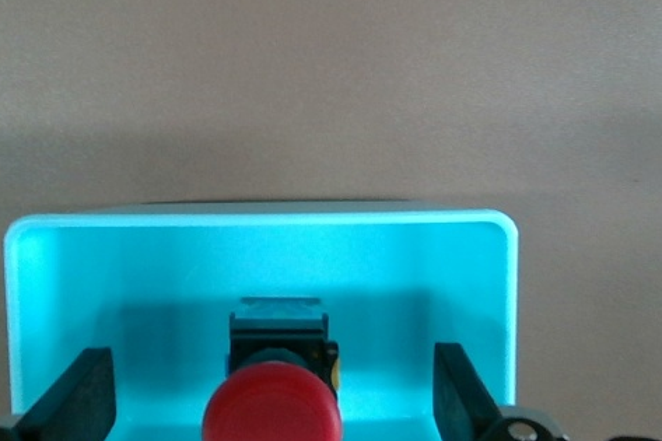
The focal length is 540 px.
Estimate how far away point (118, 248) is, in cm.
21.5
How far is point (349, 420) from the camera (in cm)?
22.5
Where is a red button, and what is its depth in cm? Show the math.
Location: (270, 430)
Edge pixels: (203, 422), (340, 422)
Size in pixels = 340 − 203 = 137 px
True size ≈ 3.6 cm
Depth = focal length × true size / size in pixels = 540 × 3.6 / 137 = 14.2 cm
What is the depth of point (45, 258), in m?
0.16
